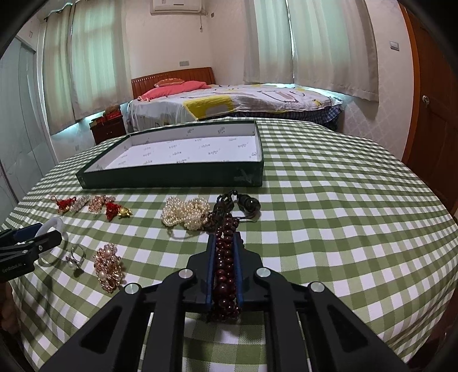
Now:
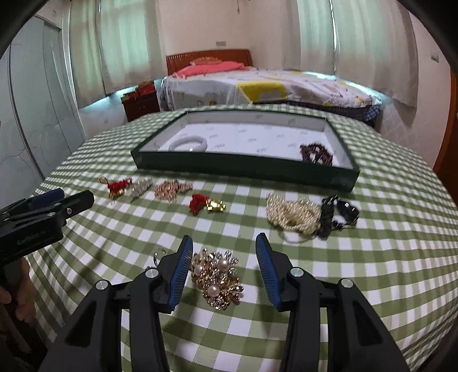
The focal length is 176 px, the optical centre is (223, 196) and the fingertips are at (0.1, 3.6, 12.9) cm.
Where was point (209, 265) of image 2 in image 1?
[101, 255]
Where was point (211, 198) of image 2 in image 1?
[125, 206]
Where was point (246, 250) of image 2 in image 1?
[137, 246]
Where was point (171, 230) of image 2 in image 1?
[91, 233]
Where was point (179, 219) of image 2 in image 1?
[98, 224]
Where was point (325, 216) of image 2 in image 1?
[216, 211]
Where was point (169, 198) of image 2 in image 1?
[96, 209]
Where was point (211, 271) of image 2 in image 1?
[102, 259]
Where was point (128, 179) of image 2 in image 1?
[73, 197]
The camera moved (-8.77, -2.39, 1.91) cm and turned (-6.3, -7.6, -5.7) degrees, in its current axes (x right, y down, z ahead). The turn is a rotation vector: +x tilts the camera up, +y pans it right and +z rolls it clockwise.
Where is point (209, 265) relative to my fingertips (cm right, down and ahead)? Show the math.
Same point in image 1: (101, 255)
Lens distortion: too large to triangulate
Depth ≈ 12.6 cm
Right of the camera ≈ -1.0 cm
Down from the camera ≈ 5.2 cm
Offset = (right, down, depth) − fingertips = (-1.0, 5.2, 12.6) − (0.1, 3.6, 12.9) = (-1.1, 1.6, -0.3) cm
Between the fingers? maybe
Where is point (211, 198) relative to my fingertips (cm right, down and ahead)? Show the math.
Same point in image 1: (125, 206)
Lens distortion: too large to triangulate
Depth ≈ 20.4 cm
Right of the camera = (x − centre x) × depth / focal length = (211 − 223) × 20.4 / 176 = -1.4 cm
Down from the camera = (y − centre y) × depth / focal length = (198 − 196) × 20.4 / 176 = 0.2 cm
Offset = (right, down, depth) − fingertips = (-1.4, 0.2, 20.4) − (0.1, 3.6, 12.9) = (-1.5, -3.4, 7.5) cm
Between the fingers? no
